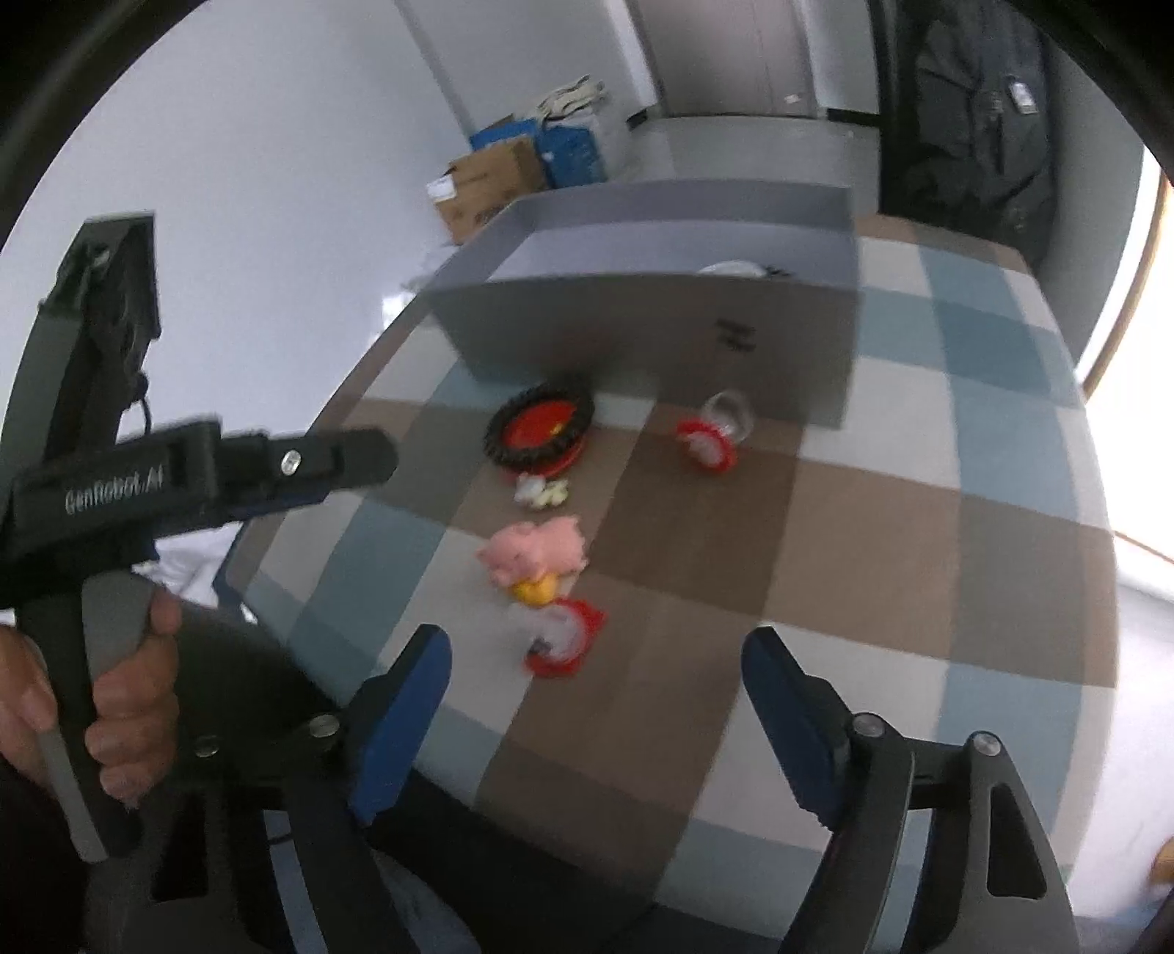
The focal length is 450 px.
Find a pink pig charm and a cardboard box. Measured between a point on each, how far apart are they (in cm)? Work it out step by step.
Pink pig charm: pixel (523, 551), depth ≈ 14.0 cm
Cardboard box: pixel (491, 177), depth ≈ 85.7 cm
Gap in the image plane ≈ 85.5 cm
Depth gap = 85.7 − 14.0 = 71.7 cm
Distance = √(gap in the image plane² + depth gap²) = √(85.5² + 71.7²) = 111.6 cm
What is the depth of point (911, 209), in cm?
32.2
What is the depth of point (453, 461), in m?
0.20
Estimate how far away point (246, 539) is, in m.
0.23
